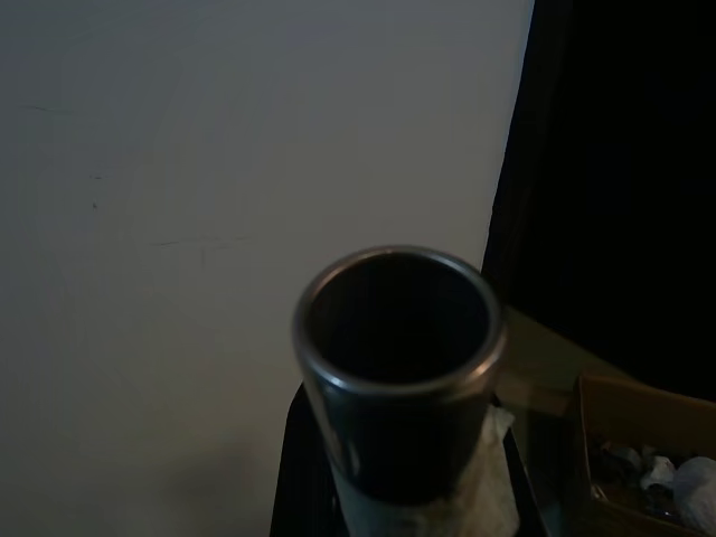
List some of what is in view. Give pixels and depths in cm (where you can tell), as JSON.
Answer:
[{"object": "dark hollow tube", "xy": [396, 357]}, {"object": "cardboard box", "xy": [648, 453], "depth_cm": 84.8}, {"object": "white wall", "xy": [201, 225], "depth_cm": 33.6}]

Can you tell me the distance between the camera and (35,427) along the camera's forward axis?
39.1 centimetres

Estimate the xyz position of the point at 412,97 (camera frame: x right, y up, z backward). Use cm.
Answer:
(3.8, 13.0, -33.0)

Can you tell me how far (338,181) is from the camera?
1.140 feet

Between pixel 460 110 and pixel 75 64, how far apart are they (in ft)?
0.86

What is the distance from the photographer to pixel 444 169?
366 mm

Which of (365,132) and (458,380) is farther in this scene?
(365,132)

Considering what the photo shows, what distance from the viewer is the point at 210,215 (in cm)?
33.4

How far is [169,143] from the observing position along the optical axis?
0.988ft

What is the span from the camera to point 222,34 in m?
0.28

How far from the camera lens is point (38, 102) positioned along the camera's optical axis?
0.27 m

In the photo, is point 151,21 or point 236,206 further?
point 236,206

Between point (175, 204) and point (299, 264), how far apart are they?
0.353ft

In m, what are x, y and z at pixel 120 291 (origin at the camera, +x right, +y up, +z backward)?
(-0.188, -0.015, -0.346)

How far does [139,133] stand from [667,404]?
0.96 meters

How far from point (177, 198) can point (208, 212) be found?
0.93 inches

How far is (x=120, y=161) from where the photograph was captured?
0.978 ft

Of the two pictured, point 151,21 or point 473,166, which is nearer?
point 151,21
